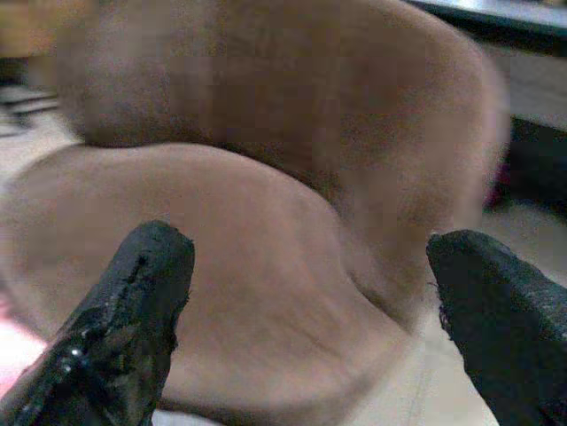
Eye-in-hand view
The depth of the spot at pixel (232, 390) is 419 mm.
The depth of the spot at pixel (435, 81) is 544 mm.
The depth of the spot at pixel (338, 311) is 518 mm.
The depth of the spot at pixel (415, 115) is 536 mm.
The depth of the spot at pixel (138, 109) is 787 mm.
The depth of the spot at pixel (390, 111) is 588 mm.
